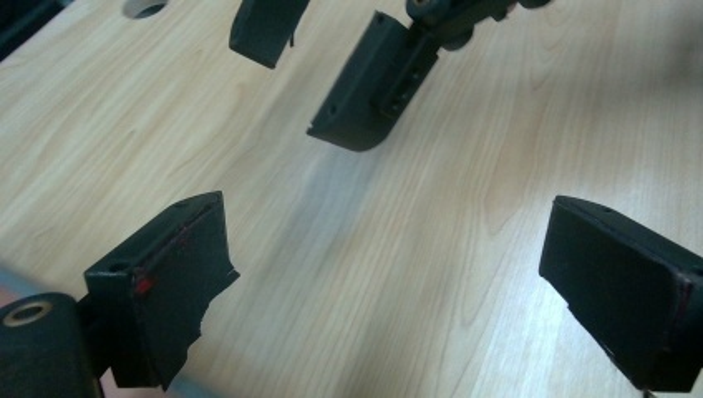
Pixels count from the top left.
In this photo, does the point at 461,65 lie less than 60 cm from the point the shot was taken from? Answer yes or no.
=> yes
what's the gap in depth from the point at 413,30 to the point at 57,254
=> about 14.8 cm
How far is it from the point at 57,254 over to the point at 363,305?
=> about 21.2 cm
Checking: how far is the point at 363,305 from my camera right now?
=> about 20.9 cm
